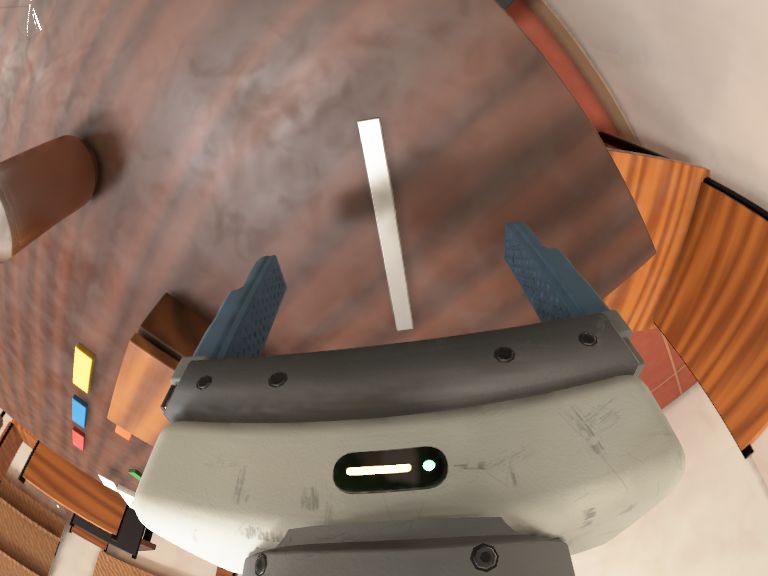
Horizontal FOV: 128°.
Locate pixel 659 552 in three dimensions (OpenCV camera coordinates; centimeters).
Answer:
(169.9, 163.1, 116.8)

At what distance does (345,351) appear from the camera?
7.9 cm

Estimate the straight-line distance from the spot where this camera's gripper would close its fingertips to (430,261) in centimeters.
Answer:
9.5

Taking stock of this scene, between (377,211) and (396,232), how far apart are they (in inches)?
0.80

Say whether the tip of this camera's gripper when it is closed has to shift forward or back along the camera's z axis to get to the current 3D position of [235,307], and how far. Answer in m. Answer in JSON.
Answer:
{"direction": "back", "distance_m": 0.038}

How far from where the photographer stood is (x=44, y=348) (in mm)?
323

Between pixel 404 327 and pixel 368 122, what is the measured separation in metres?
0.164

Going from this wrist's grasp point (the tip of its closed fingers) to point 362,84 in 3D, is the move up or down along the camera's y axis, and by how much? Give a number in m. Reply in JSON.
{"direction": "up", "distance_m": 0.108}

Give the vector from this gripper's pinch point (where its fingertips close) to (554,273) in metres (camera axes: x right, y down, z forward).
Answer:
(0.057, 0.010, -0.050)

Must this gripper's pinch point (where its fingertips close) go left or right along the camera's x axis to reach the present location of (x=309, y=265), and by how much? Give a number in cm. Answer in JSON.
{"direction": "left", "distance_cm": 6.0}

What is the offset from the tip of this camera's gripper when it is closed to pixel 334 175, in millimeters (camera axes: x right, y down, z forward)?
(-36, -58, 53)

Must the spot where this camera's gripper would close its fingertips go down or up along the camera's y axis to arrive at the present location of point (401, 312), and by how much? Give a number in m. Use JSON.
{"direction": "down", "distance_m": 0.035}

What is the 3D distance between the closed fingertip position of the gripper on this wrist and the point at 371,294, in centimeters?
10.9

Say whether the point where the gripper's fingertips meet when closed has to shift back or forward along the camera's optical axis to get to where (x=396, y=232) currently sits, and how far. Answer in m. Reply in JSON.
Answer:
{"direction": "forward", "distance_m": 0.074}

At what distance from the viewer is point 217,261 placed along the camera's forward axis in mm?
251

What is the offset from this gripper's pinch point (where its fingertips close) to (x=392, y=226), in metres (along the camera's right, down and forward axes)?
(0.002, -0.027, 0.071)

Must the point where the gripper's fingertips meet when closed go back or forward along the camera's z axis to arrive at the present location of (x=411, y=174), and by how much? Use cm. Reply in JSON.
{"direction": "forward", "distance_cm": 5.3}

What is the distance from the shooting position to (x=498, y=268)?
0.257 m

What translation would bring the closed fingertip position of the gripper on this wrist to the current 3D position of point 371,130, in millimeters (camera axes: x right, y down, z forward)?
(-11, -82, 34)
